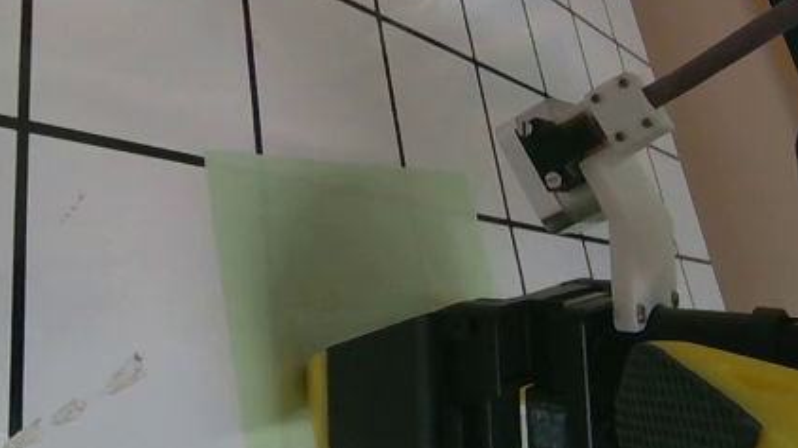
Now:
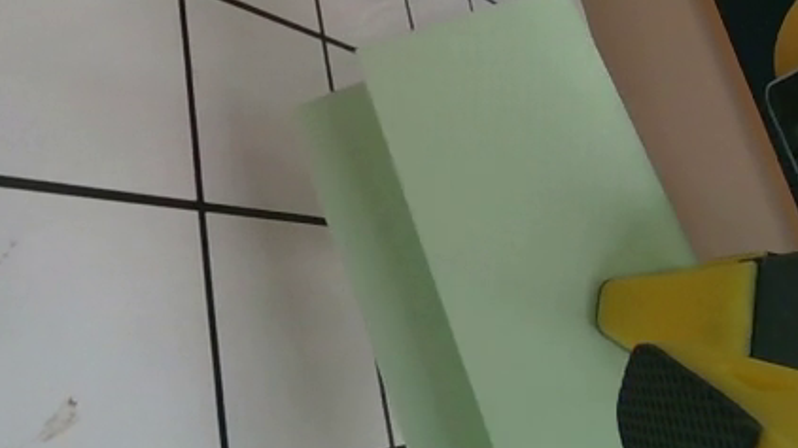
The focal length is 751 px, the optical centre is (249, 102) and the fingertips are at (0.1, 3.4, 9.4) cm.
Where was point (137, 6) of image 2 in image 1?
out of view
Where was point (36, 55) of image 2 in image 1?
[103, 14]
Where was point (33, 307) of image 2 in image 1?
[100, 261]
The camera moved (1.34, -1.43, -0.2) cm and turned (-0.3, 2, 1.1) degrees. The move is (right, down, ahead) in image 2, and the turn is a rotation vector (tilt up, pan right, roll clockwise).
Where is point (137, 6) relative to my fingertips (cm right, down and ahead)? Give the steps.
In image 1: out of view, so can't triangulate
Depth by eye ≈ 29.9 cm
Right of the camera = (x - centre x) · depth / focal length = (137 - 249) · 29.9 / 751 = -4.5 cm
Down from the camera = (y - centre y) · depth / focal length = (6 - 102) · 29.9 / 751 = -3.8 cm
From the fingertips = (right, down, depth) - fingertips = (-4.5, -3.8, 29.9) - (0.1, 3.4, 9.4) = (-4.6, -7.2, 20.5) cm
Would the fingertips close on that exact spot? no
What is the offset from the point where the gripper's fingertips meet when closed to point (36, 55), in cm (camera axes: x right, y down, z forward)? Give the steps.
In image 1: (103, 14)
Lens distortion: small
Without the rotation = (103, 14) rotated by (0.3, -2, -1.1) degrees = (74, 12)
Parallax in y = 12 - 55 = -43 px
Pixels from centre = 12 - 102 = -90 px
Depth = (focal length · move down - pixels from centre · move ahead) / parallax = (751 · (-1.43) - (-90) · (-0.2)) / (-43) = (-1073.93 - 18) / (-43) = -1091.93 / (-43) = 25.4 cm
Right of the camera = (x - centre x) · depth / focal length = (36 - 249) · 25.4 / 751 = -7.2 cm
Down from the camera = (y - centre y) · depth / focal length = (55 - 102) · 25.4 / 751 = -1.6 cm
From the fingertips = (right, down, depth) - fingertips = (-7.2, -1.6, 25.4) - (0.1, 3.4, 9.4) = (-7.3, -5.0, 16.0) cm
Would the fingertips close on that exact spot? no
